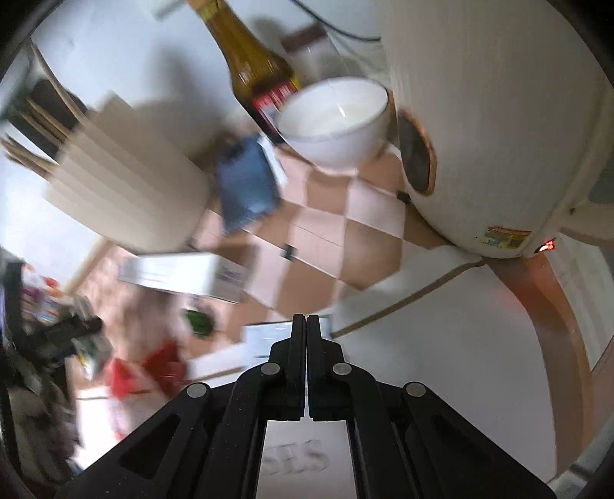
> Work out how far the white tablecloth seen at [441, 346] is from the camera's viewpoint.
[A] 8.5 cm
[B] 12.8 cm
B
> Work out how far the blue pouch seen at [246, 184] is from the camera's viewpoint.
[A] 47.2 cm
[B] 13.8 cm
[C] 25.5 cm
C
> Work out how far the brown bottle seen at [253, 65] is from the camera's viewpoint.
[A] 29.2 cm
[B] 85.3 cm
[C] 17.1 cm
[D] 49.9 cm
C
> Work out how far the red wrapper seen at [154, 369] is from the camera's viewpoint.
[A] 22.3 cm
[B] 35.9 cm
A
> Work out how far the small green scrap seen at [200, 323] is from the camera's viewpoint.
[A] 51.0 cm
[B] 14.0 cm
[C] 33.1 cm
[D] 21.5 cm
D
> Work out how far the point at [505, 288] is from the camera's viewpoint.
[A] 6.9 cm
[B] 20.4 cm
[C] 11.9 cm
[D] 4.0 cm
C
